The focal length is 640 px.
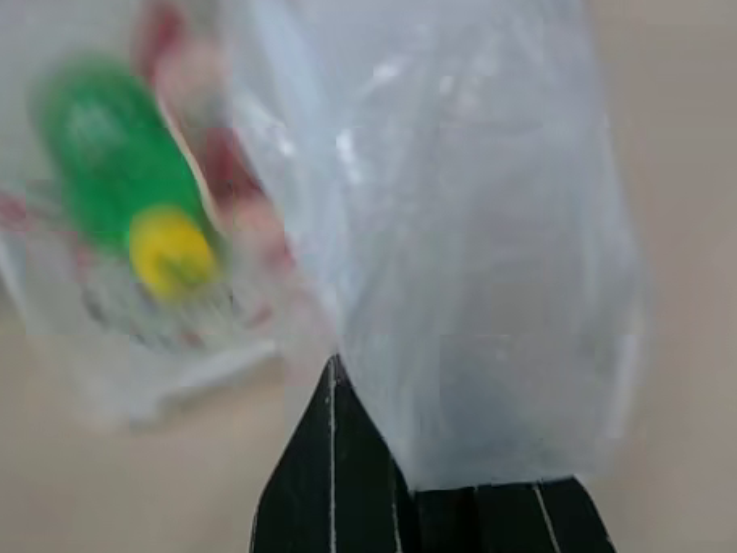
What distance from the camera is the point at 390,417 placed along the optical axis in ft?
0.218

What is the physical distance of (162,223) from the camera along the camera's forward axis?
22.6cm

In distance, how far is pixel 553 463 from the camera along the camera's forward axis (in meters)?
0.066

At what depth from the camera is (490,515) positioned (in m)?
0.061

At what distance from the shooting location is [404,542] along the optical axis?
0.058m

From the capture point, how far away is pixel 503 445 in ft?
0.213

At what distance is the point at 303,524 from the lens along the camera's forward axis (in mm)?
59

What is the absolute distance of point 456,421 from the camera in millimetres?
65

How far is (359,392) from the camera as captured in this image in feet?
0.226
